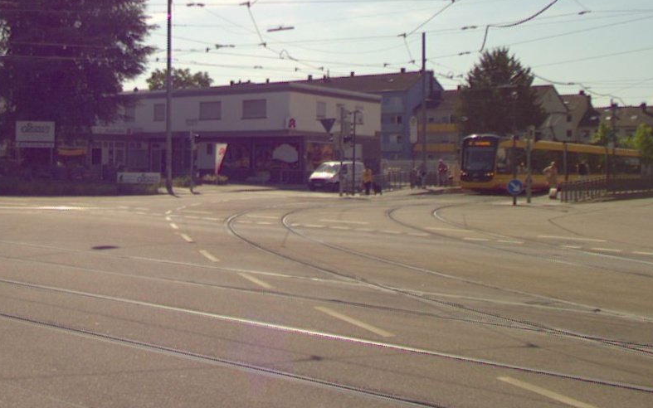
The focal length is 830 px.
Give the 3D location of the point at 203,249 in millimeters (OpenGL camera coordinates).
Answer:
(-2259, -822, -15177)

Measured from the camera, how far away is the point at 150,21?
51.2 meters

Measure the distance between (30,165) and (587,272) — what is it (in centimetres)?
4347

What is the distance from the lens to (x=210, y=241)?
16.7 metres

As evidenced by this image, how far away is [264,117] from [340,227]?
3773 cm

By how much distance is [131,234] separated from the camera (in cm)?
1754

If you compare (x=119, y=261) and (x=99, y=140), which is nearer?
(x=119, y=261)

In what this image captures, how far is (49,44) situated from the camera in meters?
46.8

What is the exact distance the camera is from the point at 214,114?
61740 mm

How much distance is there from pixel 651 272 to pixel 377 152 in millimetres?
56247

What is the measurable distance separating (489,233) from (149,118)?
46804 mm

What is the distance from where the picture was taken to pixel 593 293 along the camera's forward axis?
1107 cm

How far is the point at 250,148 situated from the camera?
2647 inches

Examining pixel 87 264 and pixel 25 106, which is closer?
pixel 87 264

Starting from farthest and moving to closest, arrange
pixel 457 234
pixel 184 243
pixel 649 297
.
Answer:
pixel 457 234
pixel 184 243
pixel 649 297

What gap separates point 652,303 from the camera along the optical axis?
10707 mm

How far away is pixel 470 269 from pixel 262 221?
39.7ft

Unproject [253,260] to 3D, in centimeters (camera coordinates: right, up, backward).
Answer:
(-120, -89, -1350)

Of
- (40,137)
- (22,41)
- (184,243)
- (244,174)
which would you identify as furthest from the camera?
(244,174)

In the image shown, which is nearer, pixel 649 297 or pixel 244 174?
pixel 649 297

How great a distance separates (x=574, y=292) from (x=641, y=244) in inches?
391

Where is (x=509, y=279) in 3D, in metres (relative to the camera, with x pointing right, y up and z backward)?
(2.44, -0.99, -12.26)

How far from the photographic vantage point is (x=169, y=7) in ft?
154
